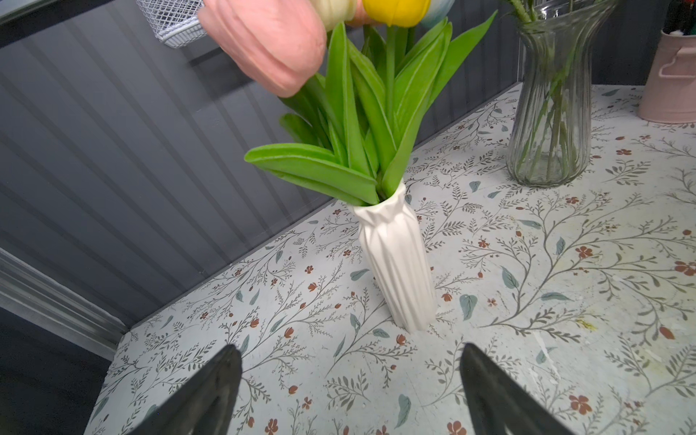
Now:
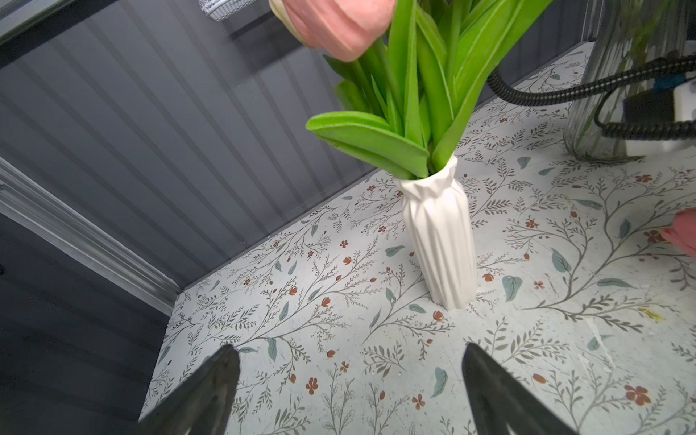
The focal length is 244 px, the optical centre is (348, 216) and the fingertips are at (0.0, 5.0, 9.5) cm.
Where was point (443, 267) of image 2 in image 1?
[401, 290]
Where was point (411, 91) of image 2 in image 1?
[350, 126]
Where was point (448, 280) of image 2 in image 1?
[407, 303]
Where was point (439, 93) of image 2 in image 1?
[381, 127]
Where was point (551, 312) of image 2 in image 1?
[504, 328]
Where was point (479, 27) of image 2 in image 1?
[412, 70]
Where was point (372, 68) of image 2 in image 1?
[317, 102]
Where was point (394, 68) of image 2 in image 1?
[333, 104]
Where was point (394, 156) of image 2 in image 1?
[342, 185]
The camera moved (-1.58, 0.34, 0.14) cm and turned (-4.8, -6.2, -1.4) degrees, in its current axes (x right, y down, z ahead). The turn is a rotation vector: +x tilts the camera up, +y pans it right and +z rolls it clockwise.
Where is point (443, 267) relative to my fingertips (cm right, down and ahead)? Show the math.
Match in image 1: (401, 290)
Lens distortion: small
Without the rotation = (401, 290) rotated by (4.8, 6.2, 1.4) degrees = (426, 272)
Shift in x = 426 - 443 = -17 px
Pixels from centre = 426 - 348 = 78 px
Depth = (focal length * move right - pixels from centre * move ahead) / shift = (244 * (-1.58) - 78 * 0.14) / (-17) = (-385.52 - 10.92) / (-17) = -396.44 / (-17) = 23.3 cm
Right of the camera: about 9.2 cm
Down from the camera: about 4.6 cm
Offset = (right, down, depth) - fingertips = (9.2, 4.6, 23.3) - (0.0, 5.0, 9.5) = (9.2, -0.4, 13.8) cm
If I closed now, would that point be between the fingertips? no
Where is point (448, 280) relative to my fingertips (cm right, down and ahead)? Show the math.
Match in image 1: (407, 303)
Lens distortion: small
Without the rotation = (407, 303) rotated by (4.8, 6.2, 1.4) degrees = (432, 285)
Shift in x = 432 - 448 = -16 px
Pixels from centre = 432 - 348 = 84 px
Depth = (focal length * move right - pixels from centre * move ahead) / shift = (244 * (-1.58) - 84 * 0.14) / (-16) = (-385.52 - 11.76) / (-16) = -397.28 / (-16) = 24.8 cm
Right of the camera: about 10.2 cm
Down from the camera: about 6.1 cm
Offset = (right, down, depth) - fingertips = (10.2, 6.1, 24.8) - (0.0, 5.0, 9.5) = (10.2, 1.1, 15.3) cm
If I closed now, would that point be between the fingertips? no
